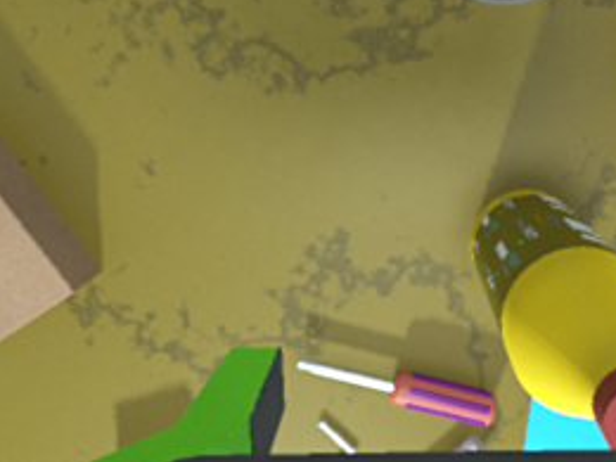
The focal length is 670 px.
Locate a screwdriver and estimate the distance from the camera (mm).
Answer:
[420, 392], 422 mm

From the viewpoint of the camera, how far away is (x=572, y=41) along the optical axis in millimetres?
374

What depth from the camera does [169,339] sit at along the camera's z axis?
1.501ft

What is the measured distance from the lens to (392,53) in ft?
1.282

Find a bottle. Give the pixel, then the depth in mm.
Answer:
[579,321], 243 mm

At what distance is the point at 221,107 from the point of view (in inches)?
16.27
